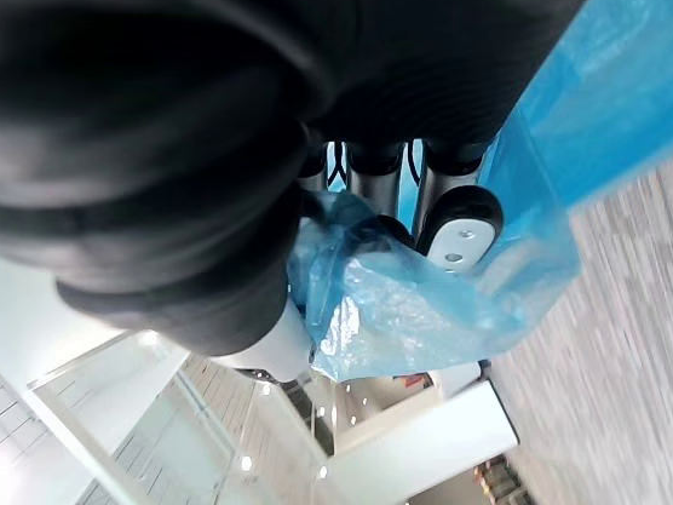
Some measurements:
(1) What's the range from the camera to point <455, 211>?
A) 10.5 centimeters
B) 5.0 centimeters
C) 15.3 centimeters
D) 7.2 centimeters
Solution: A
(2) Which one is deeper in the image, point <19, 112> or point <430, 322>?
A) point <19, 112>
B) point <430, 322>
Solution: B
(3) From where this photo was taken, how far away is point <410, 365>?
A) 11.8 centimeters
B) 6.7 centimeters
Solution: A
